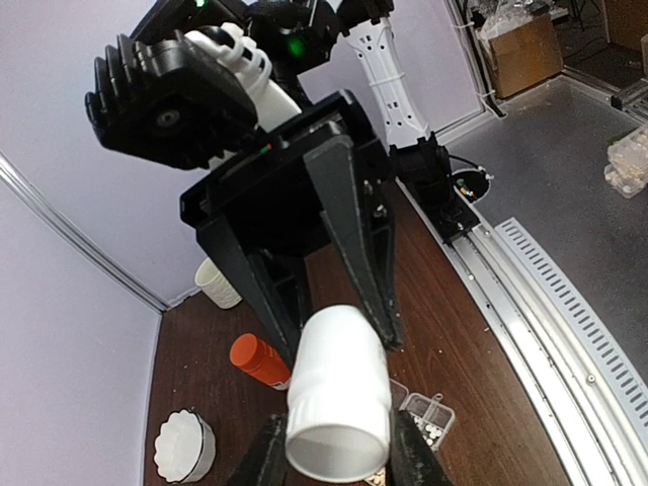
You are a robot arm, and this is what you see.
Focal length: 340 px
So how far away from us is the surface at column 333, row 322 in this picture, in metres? approximately 0.119 m
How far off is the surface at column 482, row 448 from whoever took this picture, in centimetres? approximately 32.1 cm
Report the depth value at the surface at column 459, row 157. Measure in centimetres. approximately 65.0 cm
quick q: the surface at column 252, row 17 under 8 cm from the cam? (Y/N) N
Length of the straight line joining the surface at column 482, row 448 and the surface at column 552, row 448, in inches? approximately 3.2 in
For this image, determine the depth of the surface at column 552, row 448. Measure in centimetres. approximately 27.8 cm
